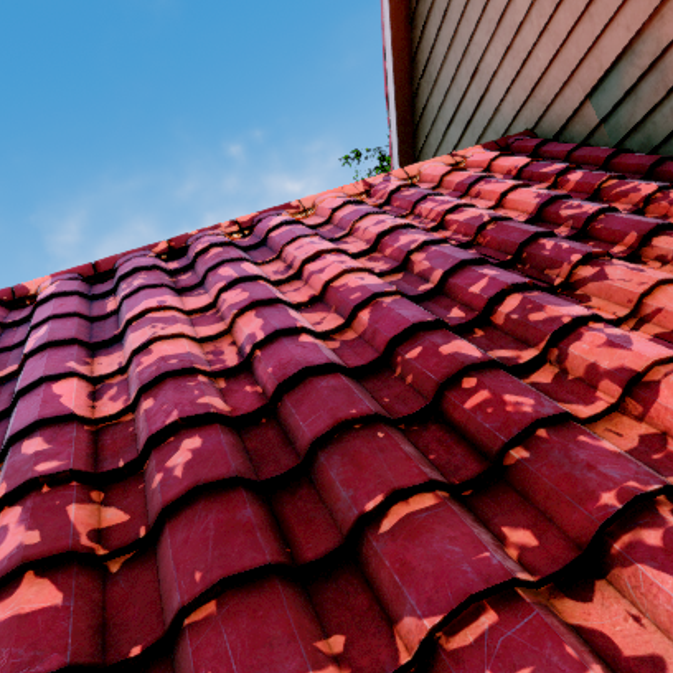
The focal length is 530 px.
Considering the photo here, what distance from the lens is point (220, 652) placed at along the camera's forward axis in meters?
1.31

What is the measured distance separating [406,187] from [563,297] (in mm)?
2211

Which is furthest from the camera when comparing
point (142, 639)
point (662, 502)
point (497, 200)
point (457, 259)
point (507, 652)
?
point (497, 200)

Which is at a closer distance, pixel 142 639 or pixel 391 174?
pixel 142 639

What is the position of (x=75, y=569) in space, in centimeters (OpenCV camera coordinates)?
(-81, 74, 170)

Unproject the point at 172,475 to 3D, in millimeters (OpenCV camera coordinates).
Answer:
(-582, 506, 1937)

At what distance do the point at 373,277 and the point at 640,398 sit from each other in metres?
1.63

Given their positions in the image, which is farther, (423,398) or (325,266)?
(325,266)

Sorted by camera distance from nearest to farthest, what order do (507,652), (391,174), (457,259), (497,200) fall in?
(507,652)
(457,259)
(497,200)
(391,174)

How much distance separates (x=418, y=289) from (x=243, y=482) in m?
1.54

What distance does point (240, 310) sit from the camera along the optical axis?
3.00 m

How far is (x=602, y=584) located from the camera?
1.30 meters

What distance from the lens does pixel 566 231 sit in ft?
10.5

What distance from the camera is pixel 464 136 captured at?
6.36m

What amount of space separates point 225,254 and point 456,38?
3.97 m

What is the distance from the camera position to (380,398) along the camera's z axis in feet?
7.17

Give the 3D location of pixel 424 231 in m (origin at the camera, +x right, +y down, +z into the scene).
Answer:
(0.60, -0.69, 3.52)

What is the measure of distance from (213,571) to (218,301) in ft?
6.75

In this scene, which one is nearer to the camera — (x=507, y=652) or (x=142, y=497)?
(x=507, y=652)

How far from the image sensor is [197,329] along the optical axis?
3092 millimetres

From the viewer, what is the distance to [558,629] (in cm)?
119

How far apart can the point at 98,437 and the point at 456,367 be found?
1.58 metres

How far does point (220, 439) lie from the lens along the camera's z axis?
209 cm
